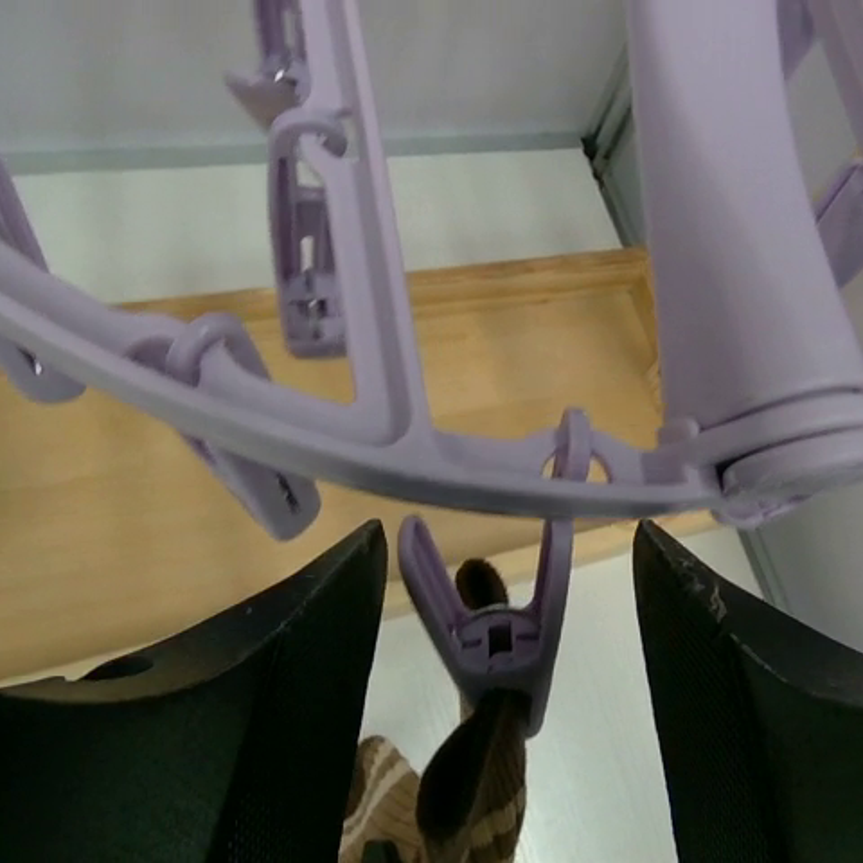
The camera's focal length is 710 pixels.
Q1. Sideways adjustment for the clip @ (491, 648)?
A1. Left by 0.2 centimeters

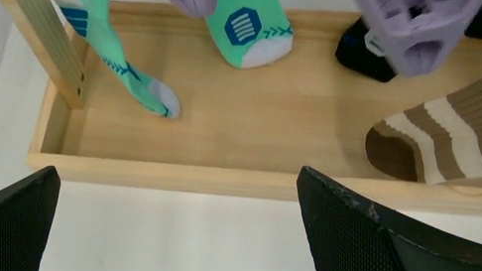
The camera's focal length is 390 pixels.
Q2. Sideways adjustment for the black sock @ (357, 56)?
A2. Right by 21.7 centimeters

